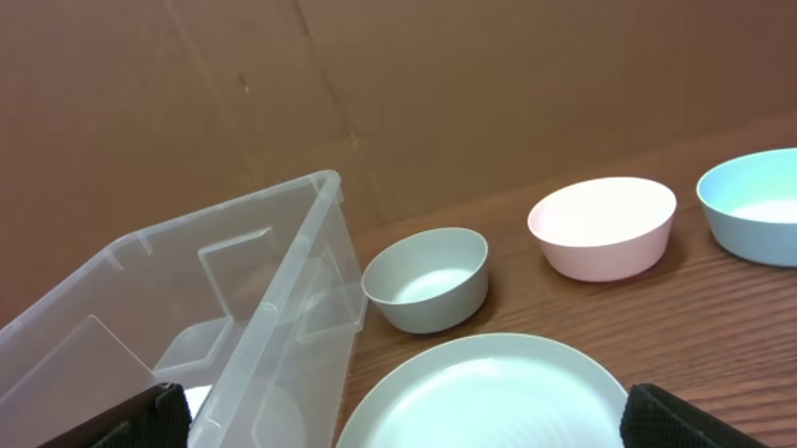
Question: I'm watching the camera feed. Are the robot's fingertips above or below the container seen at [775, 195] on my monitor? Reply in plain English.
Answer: The robot's fingertips appear below the container seen at [775, 195] in the photo.

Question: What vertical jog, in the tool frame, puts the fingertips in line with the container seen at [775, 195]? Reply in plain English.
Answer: Move the gripper 2 inches down.

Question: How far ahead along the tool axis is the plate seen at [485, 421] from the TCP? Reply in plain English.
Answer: Approximately 6 inches.

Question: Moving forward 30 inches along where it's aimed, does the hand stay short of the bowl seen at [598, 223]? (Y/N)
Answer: N

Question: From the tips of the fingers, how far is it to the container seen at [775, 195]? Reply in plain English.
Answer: Roughly 18 inches.

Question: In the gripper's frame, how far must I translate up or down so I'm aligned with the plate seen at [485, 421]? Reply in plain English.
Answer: Move 6 inches down.

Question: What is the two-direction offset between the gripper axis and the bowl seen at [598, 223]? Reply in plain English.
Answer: You'd move 7 inches right and 4 inches down.

